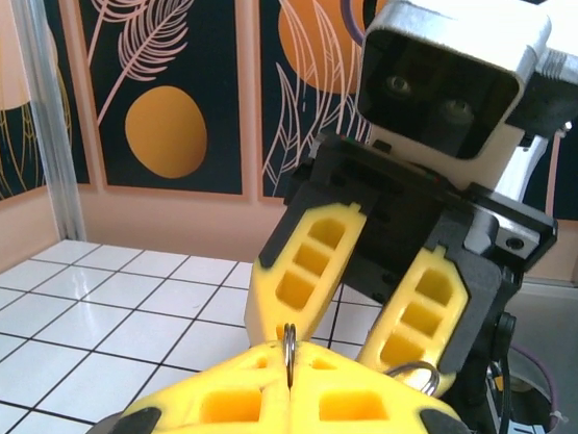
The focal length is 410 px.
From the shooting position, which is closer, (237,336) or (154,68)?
(237,336)

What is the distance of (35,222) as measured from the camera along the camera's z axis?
0.840 meters

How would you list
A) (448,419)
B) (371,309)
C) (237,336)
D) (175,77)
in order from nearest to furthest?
(448,419), (237,336), (371,309), (175,77)

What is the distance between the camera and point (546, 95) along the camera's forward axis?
11.2 cm

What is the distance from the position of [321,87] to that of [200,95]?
226mm

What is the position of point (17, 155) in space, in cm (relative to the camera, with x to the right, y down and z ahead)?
(-53.0, -12.0, 78.5)

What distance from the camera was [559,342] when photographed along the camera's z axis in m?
0.557

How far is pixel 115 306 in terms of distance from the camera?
2.067ft

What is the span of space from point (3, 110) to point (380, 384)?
90.0 cm

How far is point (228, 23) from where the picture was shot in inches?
27.59

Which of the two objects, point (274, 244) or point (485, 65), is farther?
point (274, 244)

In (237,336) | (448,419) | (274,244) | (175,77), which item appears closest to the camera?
(448,419)

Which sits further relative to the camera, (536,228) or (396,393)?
(536,228)

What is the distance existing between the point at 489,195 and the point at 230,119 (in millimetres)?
651

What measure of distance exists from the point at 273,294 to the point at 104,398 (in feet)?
1.387

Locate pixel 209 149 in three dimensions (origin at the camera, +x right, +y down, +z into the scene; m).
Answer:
(-0.153, -0.130, 0.790)

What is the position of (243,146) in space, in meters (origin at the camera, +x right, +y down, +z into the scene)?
(-0.086, -0.133, 0.773)

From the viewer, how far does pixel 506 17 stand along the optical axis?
103 millimetres

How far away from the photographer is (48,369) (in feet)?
1.636

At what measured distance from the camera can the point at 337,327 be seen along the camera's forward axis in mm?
587

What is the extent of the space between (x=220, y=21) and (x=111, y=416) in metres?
0.618

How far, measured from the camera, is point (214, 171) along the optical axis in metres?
0.804

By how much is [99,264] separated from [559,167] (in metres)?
0.807
